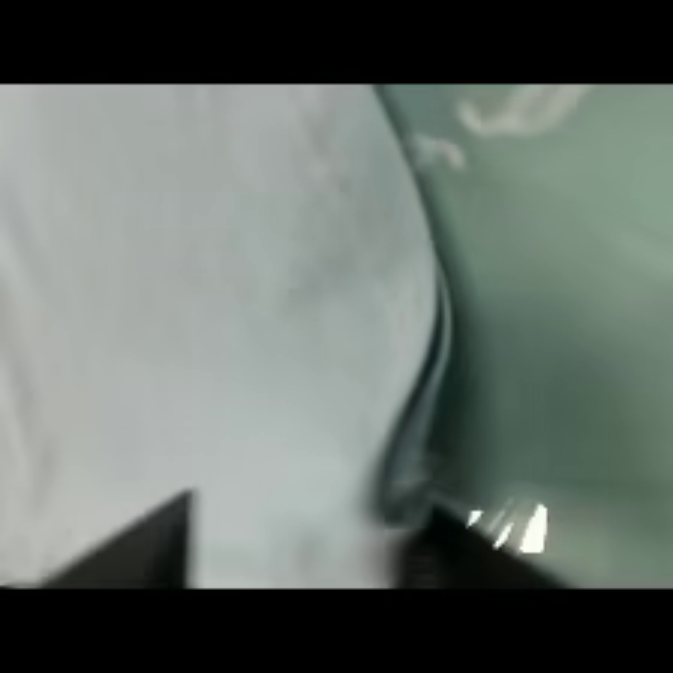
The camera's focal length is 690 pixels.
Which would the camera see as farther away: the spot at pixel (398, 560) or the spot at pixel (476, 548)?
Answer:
spot at pixel (398, 560)
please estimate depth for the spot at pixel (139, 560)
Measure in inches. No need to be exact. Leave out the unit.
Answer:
6
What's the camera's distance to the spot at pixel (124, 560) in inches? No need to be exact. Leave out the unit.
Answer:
6
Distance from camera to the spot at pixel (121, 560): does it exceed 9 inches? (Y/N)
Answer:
N
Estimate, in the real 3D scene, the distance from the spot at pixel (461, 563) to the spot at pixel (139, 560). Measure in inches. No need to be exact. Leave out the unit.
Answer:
3
